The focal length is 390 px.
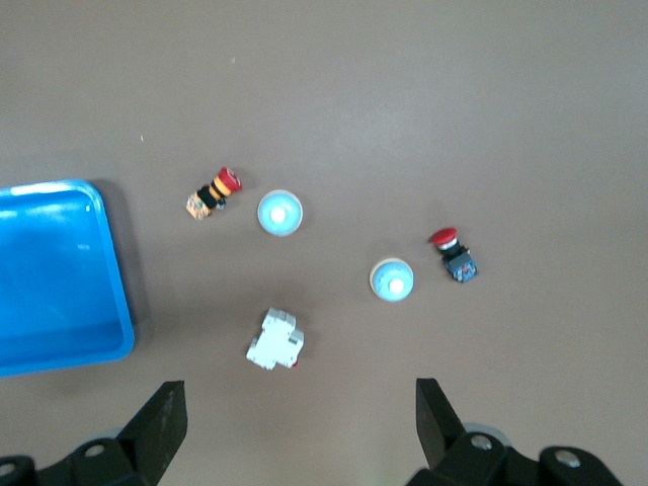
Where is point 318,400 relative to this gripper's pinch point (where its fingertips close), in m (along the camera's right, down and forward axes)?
(-0.002, 0.190, 0.462)

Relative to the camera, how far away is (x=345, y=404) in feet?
2.061

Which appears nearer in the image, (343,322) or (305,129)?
(305,129)

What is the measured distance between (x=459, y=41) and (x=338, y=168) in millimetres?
239

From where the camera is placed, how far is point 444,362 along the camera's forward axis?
620mm

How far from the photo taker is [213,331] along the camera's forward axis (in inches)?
23.61

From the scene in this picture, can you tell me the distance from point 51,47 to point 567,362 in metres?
0.890

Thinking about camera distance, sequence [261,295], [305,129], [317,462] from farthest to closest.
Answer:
[317,462] > [261,295] > [305,129]

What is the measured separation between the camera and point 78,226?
56.3 cm

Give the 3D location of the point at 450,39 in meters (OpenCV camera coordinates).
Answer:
(0.170, -0.281, 0.534)

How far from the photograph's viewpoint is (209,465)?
64.1 centimetres

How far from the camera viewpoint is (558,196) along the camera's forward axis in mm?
577

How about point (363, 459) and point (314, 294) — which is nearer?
point (314, 294)

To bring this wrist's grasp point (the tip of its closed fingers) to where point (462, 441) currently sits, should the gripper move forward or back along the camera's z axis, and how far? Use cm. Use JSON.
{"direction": "back", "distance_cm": 5.7}

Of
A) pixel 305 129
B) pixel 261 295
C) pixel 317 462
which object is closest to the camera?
pixel 305 129

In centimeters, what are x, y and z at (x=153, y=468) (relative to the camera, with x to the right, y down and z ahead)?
(-5.4, 7.0, 12.1)

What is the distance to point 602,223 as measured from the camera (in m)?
0.586

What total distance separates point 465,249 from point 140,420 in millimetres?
515

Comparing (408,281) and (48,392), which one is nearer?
(408,281)

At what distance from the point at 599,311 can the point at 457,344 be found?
0.758 ft

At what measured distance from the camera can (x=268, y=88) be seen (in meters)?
0.539

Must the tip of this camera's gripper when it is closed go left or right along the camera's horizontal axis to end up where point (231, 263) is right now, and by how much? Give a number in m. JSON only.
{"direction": "left", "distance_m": 0.130}

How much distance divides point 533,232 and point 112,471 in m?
0.615

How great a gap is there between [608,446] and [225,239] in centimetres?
71.7

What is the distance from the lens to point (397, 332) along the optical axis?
609 mm

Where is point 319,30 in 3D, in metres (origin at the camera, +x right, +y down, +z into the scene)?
(-0.009, -0.290, 0.527)

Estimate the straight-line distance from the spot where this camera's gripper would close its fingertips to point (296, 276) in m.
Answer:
0.426
